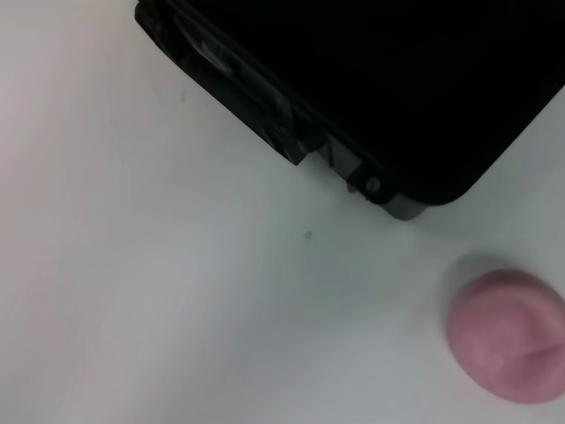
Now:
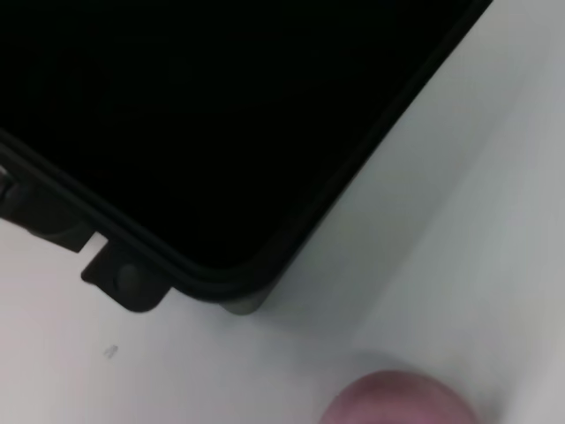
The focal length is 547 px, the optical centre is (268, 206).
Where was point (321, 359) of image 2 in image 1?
[453, 258]
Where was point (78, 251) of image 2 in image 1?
[294, 165]
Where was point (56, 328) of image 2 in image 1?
[272, 215]
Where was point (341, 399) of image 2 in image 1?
[466, 285]
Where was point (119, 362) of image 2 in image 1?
[313, 243]
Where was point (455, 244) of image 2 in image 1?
out of view
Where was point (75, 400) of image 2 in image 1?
[283, 264]
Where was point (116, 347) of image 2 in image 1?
[310, 233]
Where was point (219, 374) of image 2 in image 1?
[380, 259]
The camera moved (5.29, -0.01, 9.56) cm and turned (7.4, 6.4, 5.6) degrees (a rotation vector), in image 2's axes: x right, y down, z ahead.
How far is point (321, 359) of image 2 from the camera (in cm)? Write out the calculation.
Match in image 1: (453, 258)
Lens distortion: small
With the camera's turn undone = (453, 258) rotated by (-7.4, -6.4, -5.6) degrees = (397, 312)
Parallax in x = 397 − 321 = 76 px
Pixels from centre = 397 − 268 = 129 px
Depth = (focal length × move right − pixels from centre × move ahead) / parallax = (547 × 5.29 − 129 × 9.56) / 76 = (2893.63 − 1233.24) / 76 = 1660.39 / 76 = 21.8 cm
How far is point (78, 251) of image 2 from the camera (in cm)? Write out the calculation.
Match in image 1: (294, 165)
Lens distortion: small
With the camera's turn undone = (294, 165) rotated by (-7.4, -6.4, -5.6) degrees = (232, 236)
Parallax in x = 232 − 78 = 154 px
Pixels from centre = 232 − 268 = -36 px
Depth = (focal length × move right − pixels from centre × move ahead) / parallax = (547 × 5.29 − (-36) × 9.56) / 154 = (2893.63 − (-344.16)) / 154 = 3237.79 / 154 = 21.0 cm
